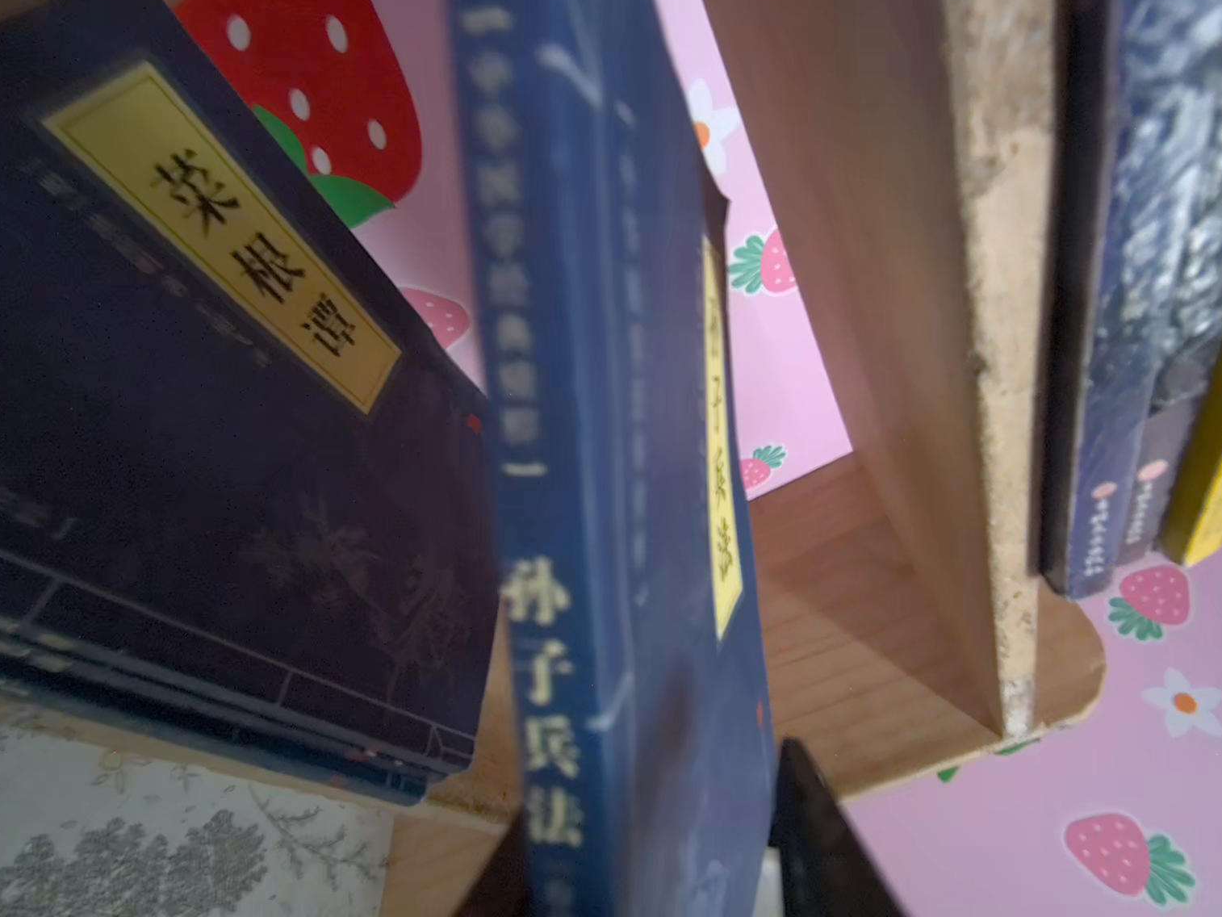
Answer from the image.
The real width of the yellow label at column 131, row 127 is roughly 3 cm.
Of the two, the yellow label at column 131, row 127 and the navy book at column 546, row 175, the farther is the yellow label.
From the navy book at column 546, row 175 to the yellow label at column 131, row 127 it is 17 cm.
